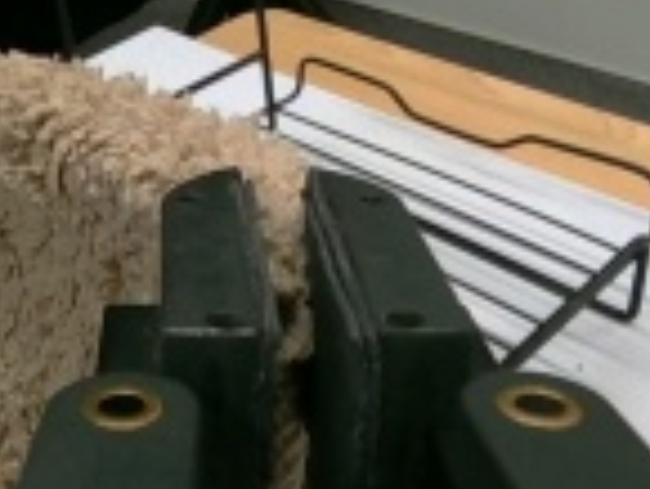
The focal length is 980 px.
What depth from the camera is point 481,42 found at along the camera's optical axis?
177.1cm

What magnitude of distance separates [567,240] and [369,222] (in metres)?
0.36

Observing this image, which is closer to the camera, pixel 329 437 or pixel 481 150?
pixel 329 437

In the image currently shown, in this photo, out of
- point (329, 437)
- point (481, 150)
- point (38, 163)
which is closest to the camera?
point (329, 437)

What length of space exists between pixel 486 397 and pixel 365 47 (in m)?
0.59

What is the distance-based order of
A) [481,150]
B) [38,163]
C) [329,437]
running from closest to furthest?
[329,437] < [38,163] < [481,150]

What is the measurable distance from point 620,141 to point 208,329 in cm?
48.9

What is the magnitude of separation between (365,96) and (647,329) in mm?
248

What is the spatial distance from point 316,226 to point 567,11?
1.62 meters

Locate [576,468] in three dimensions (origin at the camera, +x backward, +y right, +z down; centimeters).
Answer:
(-6.8, 1.6, 1.5)

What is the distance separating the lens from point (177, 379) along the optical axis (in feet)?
0.26

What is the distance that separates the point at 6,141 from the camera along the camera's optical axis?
0.516ft

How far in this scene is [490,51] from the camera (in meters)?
1.77

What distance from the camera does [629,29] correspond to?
5.176 ft

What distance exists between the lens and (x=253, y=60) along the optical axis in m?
0.61

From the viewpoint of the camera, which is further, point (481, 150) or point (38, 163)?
point (481, 150)

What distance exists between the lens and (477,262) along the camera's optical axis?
1.427ft

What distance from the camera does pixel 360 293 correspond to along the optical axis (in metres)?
0.09

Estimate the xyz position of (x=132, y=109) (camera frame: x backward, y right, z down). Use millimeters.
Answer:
(-156, -32, -22)

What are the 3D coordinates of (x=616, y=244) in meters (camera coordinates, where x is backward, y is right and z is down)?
(-0.439, 0.122, -0.001)

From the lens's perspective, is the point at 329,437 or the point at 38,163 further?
the point at 38,163

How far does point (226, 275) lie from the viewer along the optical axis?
87 mm

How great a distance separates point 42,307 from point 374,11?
180.9 cm
